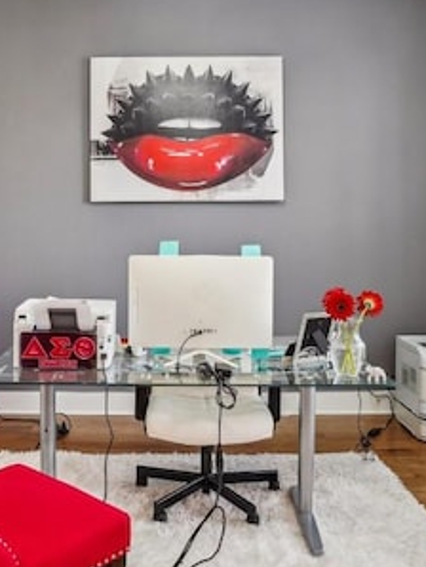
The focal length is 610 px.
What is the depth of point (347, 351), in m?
2.35
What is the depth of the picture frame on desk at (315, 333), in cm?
247.5
